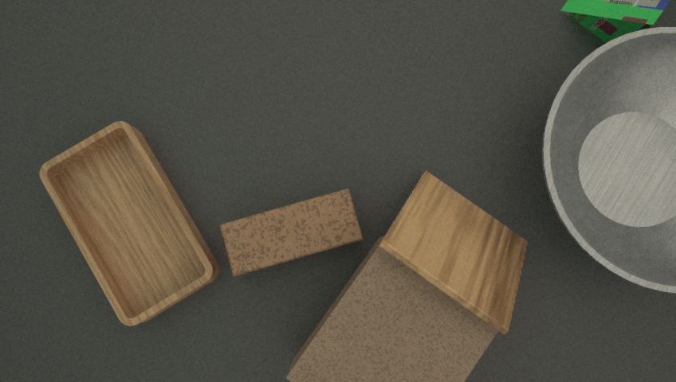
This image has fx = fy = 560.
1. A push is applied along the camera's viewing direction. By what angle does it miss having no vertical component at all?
84°
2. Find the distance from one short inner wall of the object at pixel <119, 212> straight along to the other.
90mm
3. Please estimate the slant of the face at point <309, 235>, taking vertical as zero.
90°
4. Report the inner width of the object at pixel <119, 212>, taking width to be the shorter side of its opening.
46mm
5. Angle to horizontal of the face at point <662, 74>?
47°
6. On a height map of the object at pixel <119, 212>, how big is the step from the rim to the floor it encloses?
13mm
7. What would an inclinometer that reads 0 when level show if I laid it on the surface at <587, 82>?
54°
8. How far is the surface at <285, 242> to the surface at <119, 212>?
95mm
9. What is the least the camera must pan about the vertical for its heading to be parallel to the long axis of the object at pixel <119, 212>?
32°
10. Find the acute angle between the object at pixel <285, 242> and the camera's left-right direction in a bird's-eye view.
16°
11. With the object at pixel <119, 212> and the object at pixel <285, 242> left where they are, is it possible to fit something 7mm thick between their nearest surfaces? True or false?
true
